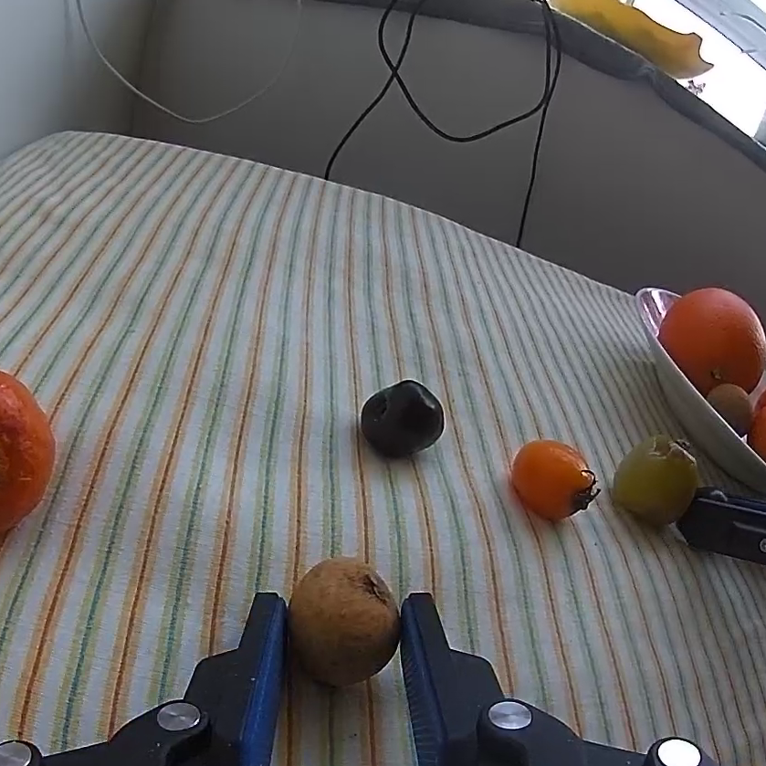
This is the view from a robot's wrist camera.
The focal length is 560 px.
The green fruit at pixel [656, 479] is not as close as the rough brown fruit at pixel [342, 607] to which side edge of the photo, right or left?
A. left
B. right
A
To push the rough brown fruit at pixel [342, 607] closer to the green fruit at pixel [656, 479], which way in the camera image should the gripper shove it, right or left?
A. left
B. right
B
Would it be accurate to say the rough brown fruit at pixel [342, 607] is farther from the camera than the green fruit at pixel [656, 479]?
A. no
B. yes
A
